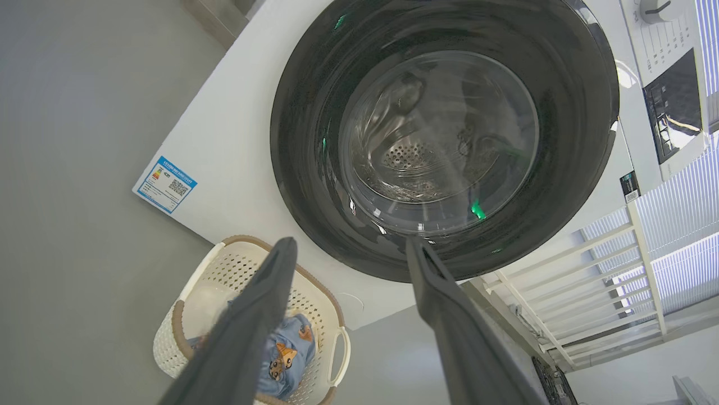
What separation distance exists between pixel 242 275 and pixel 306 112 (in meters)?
0.345

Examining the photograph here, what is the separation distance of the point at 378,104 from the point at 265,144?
0.573ft

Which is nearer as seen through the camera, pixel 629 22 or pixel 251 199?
pixel 629 22

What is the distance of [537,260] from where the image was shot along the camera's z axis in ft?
5.260

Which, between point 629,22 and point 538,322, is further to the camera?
point 538,322

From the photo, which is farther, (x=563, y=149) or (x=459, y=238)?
(x=459, y=238)

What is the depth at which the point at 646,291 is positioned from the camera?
1705 millimetres

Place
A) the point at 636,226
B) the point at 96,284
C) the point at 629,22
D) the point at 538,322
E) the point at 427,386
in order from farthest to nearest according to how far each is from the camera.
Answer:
the point at 538,322, the point at 636,226, the point at 427,386, the point at 96,284, the point at 629,22

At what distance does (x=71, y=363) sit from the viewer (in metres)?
0.315

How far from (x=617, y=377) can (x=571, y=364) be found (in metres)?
0.308

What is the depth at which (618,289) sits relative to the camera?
5.615ft

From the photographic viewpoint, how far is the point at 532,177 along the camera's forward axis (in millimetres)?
414

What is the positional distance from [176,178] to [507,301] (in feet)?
6.573

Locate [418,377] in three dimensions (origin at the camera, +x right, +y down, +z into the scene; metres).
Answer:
(0.186, 0.566, 0.861)

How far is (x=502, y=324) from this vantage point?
1.722 metres

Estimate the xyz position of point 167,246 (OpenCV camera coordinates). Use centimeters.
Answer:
(-34.7, 8.9, 49.1)

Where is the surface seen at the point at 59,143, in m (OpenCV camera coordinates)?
(-0.501, -0.090, 0.432)

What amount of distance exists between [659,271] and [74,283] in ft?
8.775

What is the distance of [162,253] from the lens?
0.475 metres

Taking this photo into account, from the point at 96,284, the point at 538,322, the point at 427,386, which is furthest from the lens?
the point at 538,322

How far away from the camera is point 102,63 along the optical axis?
57.8 centimetres

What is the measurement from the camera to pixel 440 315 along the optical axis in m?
0.080

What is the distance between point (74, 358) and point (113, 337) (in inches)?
1.84
